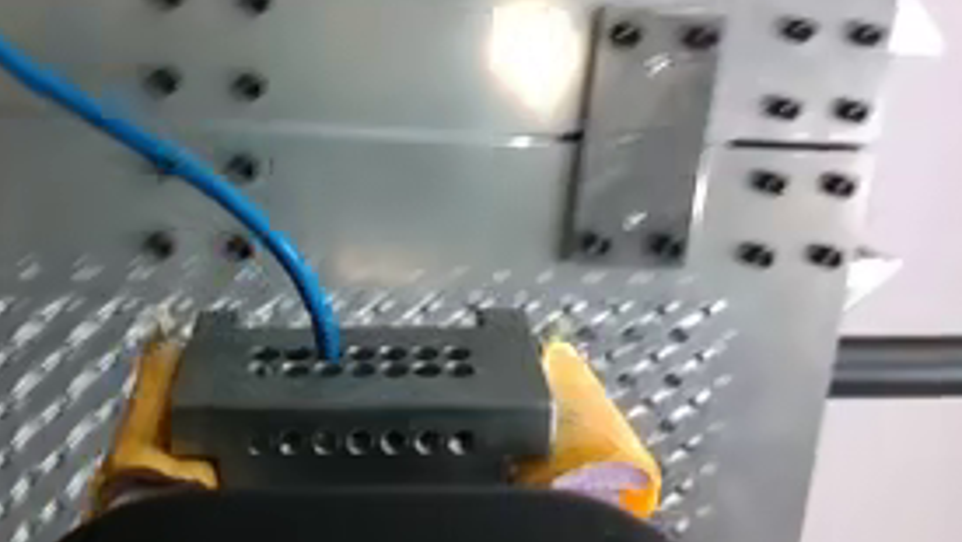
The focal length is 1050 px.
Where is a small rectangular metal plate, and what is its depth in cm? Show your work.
Location: (645, 134)
Edges: (620, 264), (660, 12)
Size in the image = √((660 − 620)² + (264 − 12)²) = 255 px
Actual size ≈ 9.8 cm
Distance from the camera = focal length × actual size ÷ size in the image = 1050 × 9.8 ÷ 255 = 40.4 cm
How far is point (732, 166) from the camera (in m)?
0.421
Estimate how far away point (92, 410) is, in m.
0.404
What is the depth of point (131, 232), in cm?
39.0
